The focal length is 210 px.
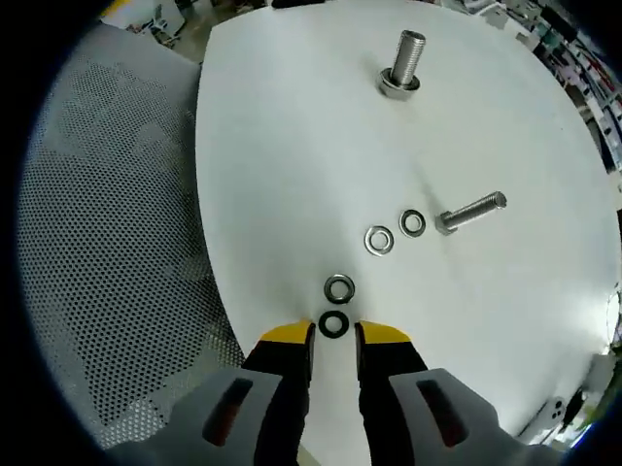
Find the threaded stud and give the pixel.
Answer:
[403, 60]

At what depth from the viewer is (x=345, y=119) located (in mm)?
149

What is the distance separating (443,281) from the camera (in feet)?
0.417

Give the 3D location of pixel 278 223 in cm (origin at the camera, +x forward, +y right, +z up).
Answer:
(13.6, -3.3, 0.6)

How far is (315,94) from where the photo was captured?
155mm

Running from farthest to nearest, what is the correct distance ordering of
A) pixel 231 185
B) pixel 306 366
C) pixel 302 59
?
pixel 302 59 → pixel 231 185 → pixel 306 366

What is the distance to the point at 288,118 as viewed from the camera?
0.151 meters

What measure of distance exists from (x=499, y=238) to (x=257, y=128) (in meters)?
0.226

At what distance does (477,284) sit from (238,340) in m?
0.184

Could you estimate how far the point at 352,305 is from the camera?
127 mm

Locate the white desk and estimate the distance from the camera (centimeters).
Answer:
(292,145), 14.6 centimeters

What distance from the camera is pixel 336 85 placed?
0.156 metres

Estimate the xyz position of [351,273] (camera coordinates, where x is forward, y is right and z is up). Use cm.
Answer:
(13.0, 1.5, -2.6)

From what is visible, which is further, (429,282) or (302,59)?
(302,59)

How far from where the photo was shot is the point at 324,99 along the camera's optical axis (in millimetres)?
153

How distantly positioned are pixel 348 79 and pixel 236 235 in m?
0.174

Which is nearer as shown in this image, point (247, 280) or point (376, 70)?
point (247, 280)

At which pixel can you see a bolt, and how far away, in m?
(469,212), 0.097 m

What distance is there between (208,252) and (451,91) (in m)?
0.284

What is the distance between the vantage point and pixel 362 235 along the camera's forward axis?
134 millimetres
